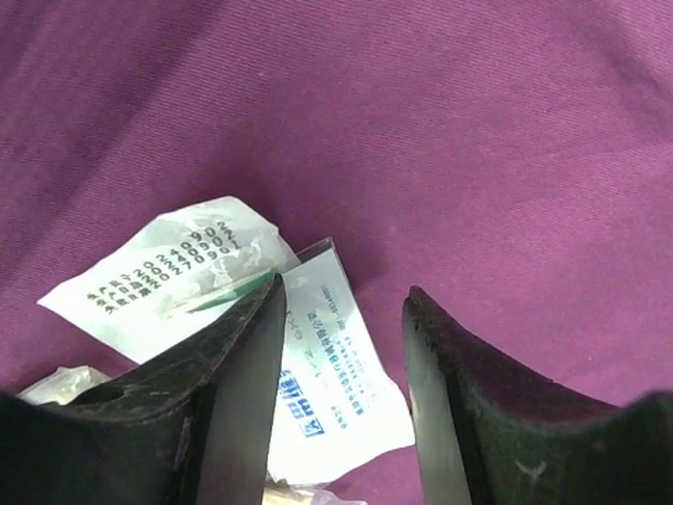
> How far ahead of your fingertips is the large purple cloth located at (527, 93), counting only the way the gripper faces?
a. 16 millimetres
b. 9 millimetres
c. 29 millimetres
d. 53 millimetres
c. 29 millimetres
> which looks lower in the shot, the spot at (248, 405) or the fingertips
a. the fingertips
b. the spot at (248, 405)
b. the spot at (248, 405)
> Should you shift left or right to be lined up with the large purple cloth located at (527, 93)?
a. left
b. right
b. right
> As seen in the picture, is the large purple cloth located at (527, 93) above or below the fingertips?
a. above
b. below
a. above
